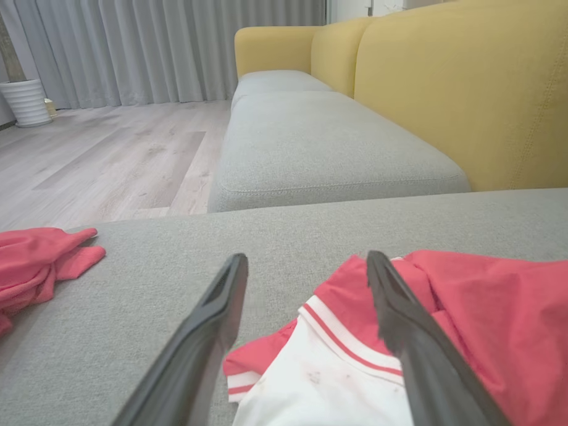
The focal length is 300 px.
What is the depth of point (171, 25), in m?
3.009
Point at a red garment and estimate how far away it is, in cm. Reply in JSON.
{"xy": [1, 270], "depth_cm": 25.6}
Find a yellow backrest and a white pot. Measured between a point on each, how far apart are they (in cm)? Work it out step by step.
Yellow backrest: pixel (523, 82), depth ≈ 54.6 cm
White pot: pixel (23, 93), depth ≈ 246.3 cm
Difference in the image plane ≈ 296.3 cm
Depth difference = 246.3 - 54.6 = 191.7 cm
Total distance = √(difference in the image plane² + depth difference²) = √(296.3² + 191.7²) = 352.9 cm
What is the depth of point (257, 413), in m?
0.157
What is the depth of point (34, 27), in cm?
282.4
